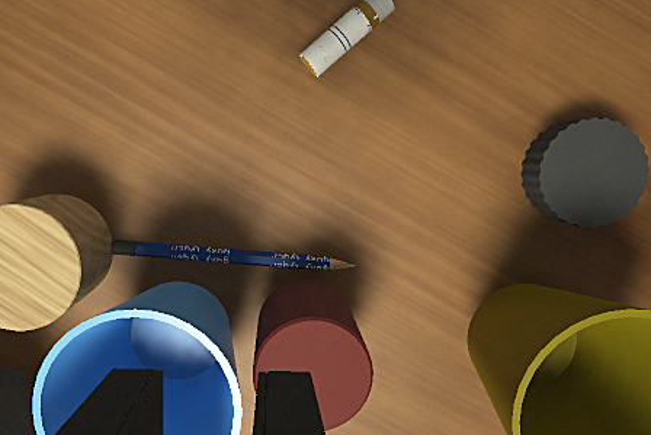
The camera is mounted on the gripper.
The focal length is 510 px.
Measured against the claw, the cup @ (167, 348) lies left.
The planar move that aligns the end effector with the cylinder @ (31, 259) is 95 mm left and 10 mm up.
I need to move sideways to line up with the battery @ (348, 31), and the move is 49 mm right.
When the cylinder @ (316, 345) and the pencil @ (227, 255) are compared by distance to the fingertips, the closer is the cylinder.
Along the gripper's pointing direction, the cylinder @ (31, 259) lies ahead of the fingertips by 112 mm.
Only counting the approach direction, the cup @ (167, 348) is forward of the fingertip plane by 156 mm.
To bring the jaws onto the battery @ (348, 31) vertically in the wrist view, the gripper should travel 115 mm up.
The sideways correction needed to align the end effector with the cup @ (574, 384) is 170 mm right.
